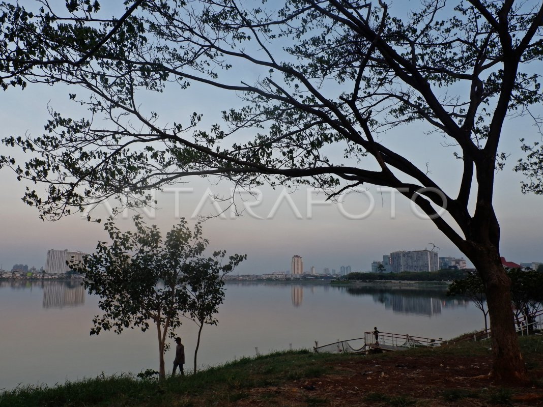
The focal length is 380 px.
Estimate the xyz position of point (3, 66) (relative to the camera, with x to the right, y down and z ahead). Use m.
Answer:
(-3.20, -1.64, 4.50)

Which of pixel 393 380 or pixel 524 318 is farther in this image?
pixel 524 318

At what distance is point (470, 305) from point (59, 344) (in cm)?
6733

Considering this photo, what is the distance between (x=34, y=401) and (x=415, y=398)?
513cm

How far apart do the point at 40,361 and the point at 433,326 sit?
3326 cm

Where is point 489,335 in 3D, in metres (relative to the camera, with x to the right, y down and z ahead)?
(9.61, 5.84, 17.05)

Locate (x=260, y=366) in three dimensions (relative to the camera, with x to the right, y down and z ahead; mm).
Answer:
(-252, 3765, 8833)

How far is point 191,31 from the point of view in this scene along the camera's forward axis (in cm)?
657

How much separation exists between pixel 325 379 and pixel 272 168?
137 inches

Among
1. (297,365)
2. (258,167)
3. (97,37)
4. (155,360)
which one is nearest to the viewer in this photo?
(97,37)

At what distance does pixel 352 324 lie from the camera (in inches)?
1566

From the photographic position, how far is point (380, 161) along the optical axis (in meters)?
5.77

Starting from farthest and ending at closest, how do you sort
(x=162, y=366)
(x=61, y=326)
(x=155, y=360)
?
(x=61, y=326), (x=155, y=360), (x=162, y=366)

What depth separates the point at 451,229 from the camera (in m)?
5.86

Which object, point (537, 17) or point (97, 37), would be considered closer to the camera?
point (97, 37)

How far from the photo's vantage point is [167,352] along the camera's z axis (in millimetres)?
25289

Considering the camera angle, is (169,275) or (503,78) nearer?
(503,78)

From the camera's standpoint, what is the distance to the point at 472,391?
15.8 ft

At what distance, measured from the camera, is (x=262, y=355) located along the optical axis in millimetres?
16121

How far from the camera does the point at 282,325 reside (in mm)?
39185

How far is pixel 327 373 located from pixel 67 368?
2147 centimetres

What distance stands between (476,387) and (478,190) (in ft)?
9.64

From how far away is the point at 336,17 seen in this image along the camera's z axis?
6327mm
